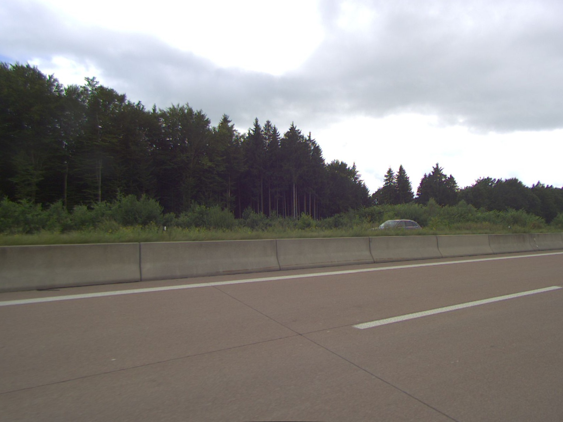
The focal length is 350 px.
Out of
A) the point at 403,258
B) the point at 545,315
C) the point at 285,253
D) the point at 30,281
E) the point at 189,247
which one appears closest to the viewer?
the point at 545,315

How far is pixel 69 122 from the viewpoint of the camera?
56902 mm

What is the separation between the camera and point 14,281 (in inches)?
256

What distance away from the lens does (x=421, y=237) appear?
12768 millimetres

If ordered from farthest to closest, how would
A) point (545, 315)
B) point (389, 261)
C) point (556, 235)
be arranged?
point (556, 235), point (389, 261), point (545, 315)

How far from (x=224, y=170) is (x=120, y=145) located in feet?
63.1

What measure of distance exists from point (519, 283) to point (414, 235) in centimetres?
522

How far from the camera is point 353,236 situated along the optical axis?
11.0m

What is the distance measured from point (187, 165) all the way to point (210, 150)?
583cm

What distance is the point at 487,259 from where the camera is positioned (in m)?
11.5

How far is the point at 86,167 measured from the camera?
58.0 m

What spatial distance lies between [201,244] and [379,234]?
20.0 feet

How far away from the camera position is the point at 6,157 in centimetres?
6138

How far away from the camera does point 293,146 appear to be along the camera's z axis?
75.8 m

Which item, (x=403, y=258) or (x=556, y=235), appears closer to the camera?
(x=403, y=258)

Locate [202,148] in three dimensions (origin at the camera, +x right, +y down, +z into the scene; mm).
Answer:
(-15494, -11639, 68095)

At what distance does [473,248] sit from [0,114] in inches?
2470

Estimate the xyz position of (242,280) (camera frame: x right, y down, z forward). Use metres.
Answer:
(-0.83, 1.44, 7.48)

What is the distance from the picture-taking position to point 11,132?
53938 mm

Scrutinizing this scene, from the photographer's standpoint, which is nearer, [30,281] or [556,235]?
[30,281]

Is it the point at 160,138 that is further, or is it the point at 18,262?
the point at 160,138

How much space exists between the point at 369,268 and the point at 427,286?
2.13m

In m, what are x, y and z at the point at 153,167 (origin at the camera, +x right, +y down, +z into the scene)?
(-24.07, -7.87, 65.73)
